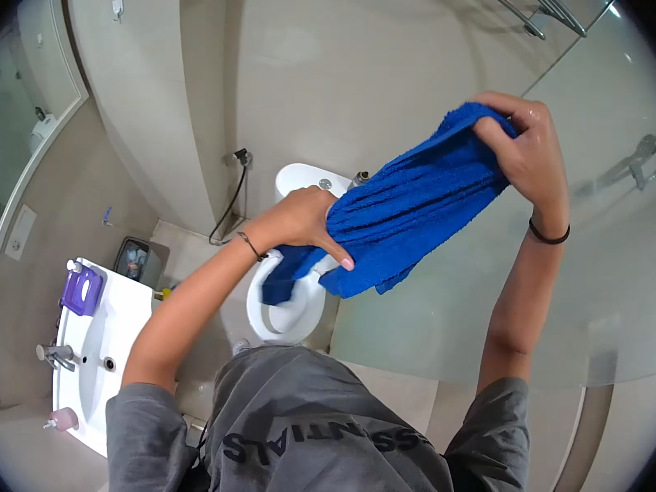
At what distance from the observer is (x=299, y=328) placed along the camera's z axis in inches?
45.46

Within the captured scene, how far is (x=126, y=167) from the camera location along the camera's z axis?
34.09 inches

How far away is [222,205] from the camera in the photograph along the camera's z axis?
1.325m

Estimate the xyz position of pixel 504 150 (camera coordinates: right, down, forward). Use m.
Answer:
(0.136, -0.074, 0.149)

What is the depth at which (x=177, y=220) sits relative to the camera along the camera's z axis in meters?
1.285

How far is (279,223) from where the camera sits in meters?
0.308

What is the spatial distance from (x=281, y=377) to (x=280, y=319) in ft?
2.860

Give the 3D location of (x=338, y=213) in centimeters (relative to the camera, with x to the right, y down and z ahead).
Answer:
(1.3, -4.2, 32.6)

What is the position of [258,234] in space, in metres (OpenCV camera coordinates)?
(-0.085, -0.015, 0.301)

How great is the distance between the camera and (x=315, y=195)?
0.332 metres

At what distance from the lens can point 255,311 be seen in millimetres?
1077

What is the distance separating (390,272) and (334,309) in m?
1.314

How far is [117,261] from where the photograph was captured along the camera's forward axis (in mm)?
1002

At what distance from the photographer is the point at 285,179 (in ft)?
2.978
